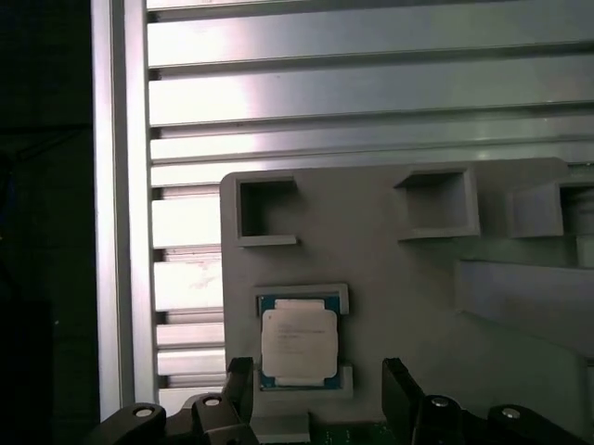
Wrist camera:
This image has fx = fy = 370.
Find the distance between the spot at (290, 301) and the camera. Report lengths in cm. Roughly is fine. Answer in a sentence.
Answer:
In this image, the depth of the spot at (290, 301) is roughly 21 cm.
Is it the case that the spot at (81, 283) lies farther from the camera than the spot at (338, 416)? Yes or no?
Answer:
yes
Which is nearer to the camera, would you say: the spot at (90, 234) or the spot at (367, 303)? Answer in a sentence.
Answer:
Looking at the spot at (90, 234) and the spot at (367, 303), the camera sits closer to the spot at (367, 303).
